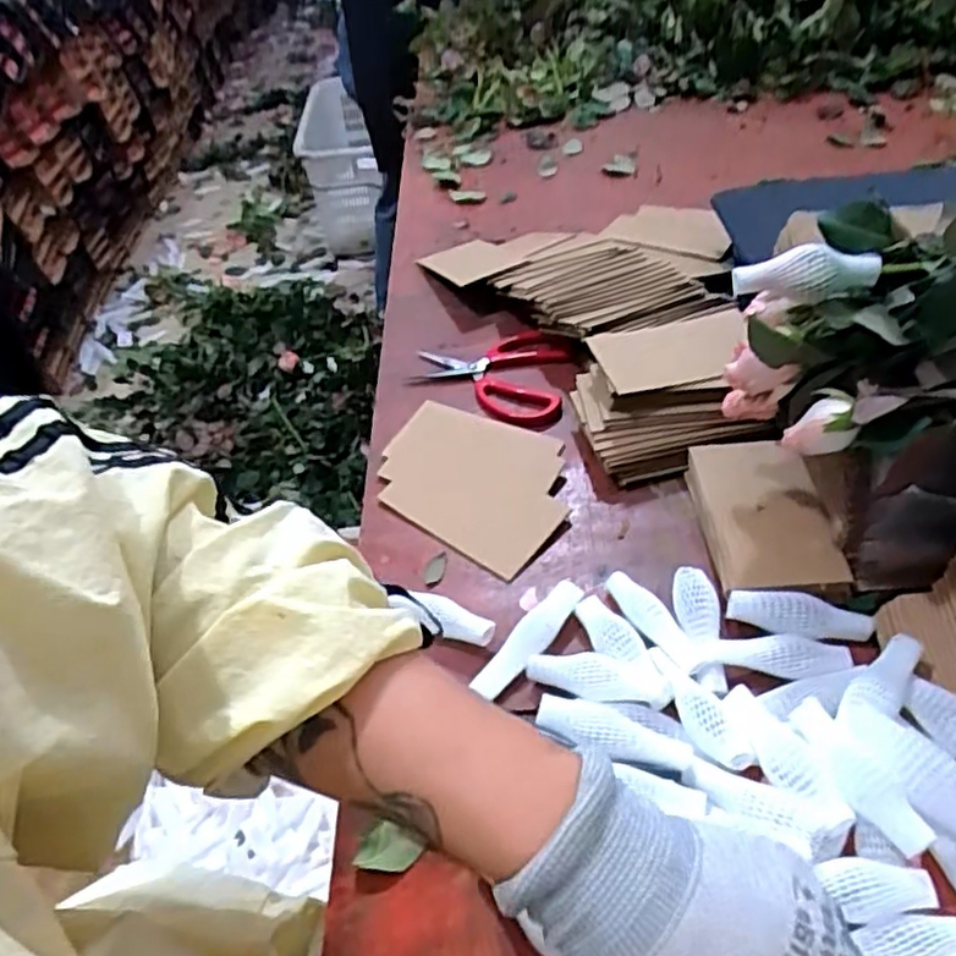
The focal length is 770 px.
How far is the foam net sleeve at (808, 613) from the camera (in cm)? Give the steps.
Edges: (726, 605), (874, 627)
Physical size across the view ~ 9.7 cm
Size in pixels = sqrt((874 - 726)**2 + (627 - 605)**2) = 150 px
Depth = focal length * physical size / size in pixels = 770 * 9.7 / 150 = 49.8 cm
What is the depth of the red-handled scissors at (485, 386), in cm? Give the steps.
Edges: (414, 378), (561, 407)
Physical size across the view ~ 14.2 cm
Size in pixels = sqrt((561 - 414)**2 + (407 - 378)**2) = 150 px
Depth = focal length * physical size / size in pixels = 770 * 14.2 / 150 = 72.9 cm
